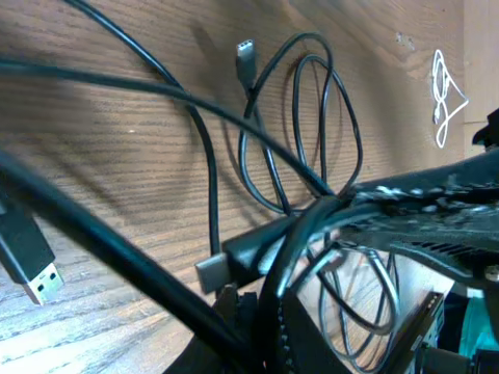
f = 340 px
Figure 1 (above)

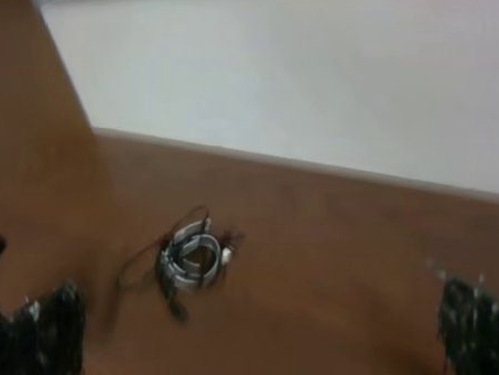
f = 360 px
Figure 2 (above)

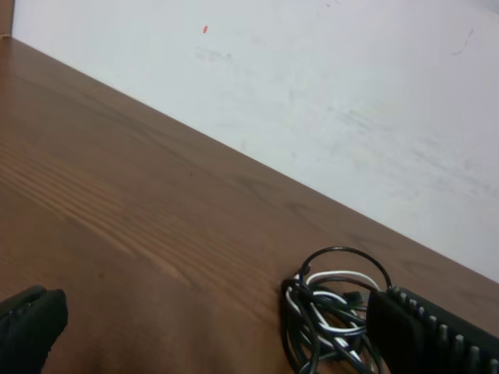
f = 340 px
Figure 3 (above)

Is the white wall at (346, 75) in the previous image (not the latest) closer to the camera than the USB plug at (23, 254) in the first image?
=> no
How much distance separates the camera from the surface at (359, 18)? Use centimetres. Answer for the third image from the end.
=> 36.1
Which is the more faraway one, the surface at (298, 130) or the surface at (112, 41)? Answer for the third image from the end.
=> surface at (298, 130)
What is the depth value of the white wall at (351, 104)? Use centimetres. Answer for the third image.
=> 53.8
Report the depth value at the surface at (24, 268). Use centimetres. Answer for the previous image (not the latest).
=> 65.0
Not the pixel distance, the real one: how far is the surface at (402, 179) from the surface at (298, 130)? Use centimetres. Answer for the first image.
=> 17.0
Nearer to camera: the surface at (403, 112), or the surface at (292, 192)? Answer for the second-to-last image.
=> surface at (403, 112)
